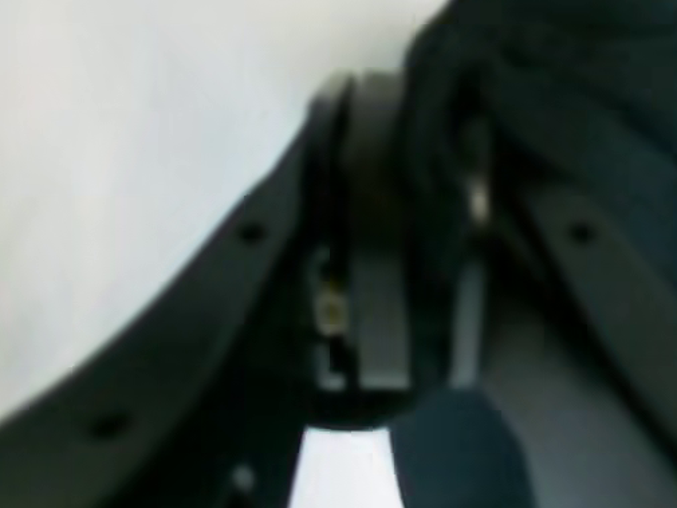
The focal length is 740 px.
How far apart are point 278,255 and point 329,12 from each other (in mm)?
170

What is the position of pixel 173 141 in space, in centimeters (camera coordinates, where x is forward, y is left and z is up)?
(24.0, 5.2, 3.7)

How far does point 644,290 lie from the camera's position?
73mm

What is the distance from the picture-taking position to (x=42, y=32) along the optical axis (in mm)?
260

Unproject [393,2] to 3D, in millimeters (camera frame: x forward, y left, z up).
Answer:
(227, -18, 81)

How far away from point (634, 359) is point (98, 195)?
8.24 inches

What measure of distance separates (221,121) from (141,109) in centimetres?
2.9

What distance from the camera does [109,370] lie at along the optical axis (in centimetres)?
6.7

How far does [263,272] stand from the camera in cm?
8.0

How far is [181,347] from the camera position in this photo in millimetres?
69

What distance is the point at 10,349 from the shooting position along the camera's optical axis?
244mm

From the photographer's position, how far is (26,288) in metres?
0.25

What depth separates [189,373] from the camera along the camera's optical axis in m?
0.07

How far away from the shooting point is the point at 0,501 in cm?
5.4

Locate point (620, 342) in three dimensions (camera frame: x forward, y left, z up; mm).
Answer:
(66, -26, -8)
